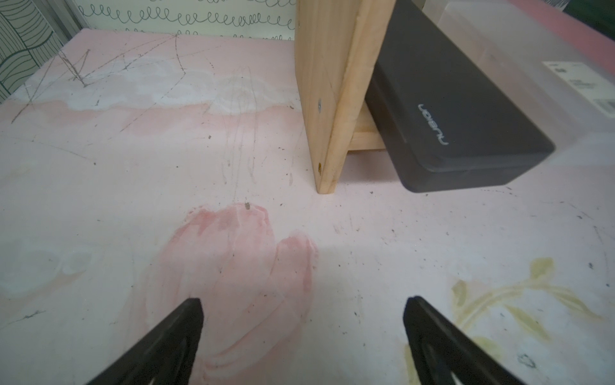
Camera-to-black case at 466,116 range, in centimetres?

Around 11.2cm.

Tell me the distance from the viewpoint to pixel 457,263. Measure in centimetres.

That's 16.3cm.

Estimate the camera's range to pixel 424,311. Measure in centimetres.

Somewhere near 8.3cm.

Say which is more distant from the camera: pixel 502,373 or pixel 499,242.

That's pixel 499,242.

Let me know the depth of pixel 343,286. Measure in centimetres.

It's about 14.8cm away.

